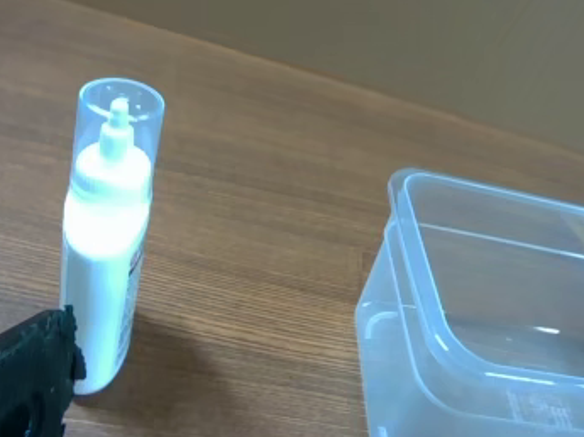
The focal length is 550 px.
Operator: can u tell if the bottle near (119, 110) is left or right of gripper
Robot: left
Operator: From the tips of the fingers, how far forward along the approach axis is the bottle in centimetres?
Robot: 11.2 cm
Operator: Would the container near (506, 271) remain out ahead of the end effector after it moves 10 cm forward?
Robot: yes
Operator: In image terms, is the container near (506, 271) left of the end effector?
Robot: no
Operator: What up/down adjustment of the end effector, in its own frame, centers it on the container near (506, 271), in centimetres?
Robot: 15.2 cm down
